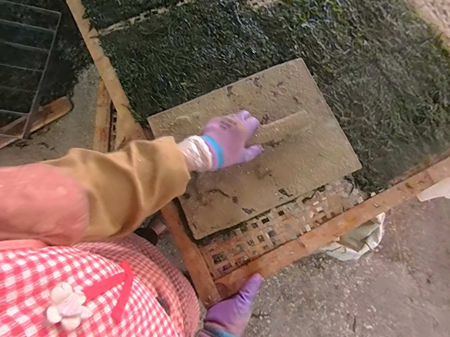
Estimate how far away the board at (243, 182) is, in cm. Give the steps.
Endpoints: (179, 203), (345, 135)
Actual span ~ 36.7 cm
Span in pixels = sqrt((345 - 179)**2 + (203 - 135)**2) = 179 px
Focal length ~ 240 px
Depth = focal length * actual span / span in pixels = 240 * 36.7 / 179 = 49.2 cm
